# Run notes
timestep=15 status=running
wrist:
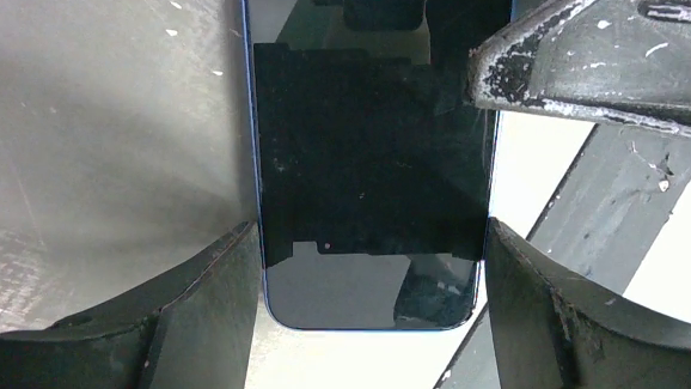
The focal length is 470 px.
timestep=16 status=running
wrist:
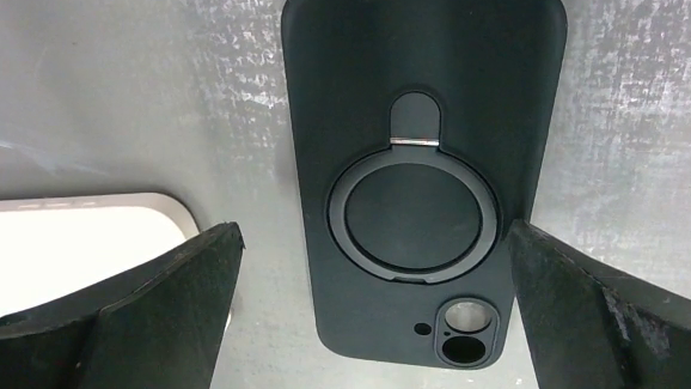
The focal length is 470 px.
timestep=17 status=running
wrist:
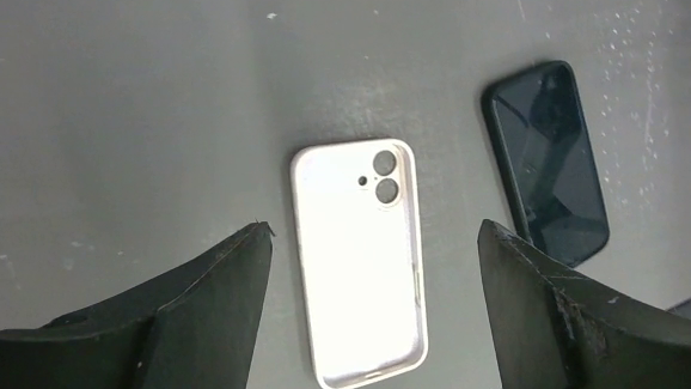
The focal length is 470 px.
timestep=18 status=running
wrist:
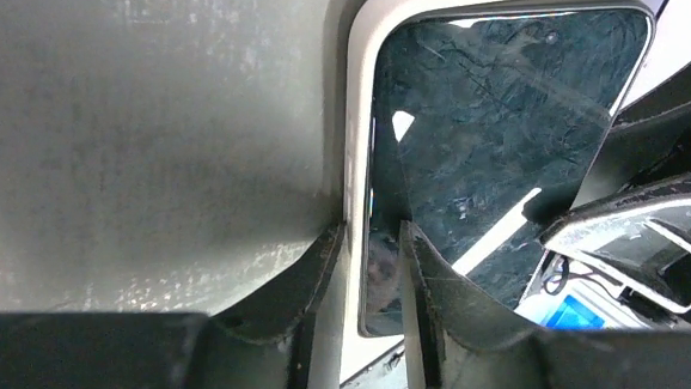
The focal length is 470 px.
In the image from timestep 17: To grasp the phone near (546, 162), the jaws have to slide right.
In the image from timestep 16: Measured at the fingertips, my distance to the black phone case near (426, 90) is 5 cm.
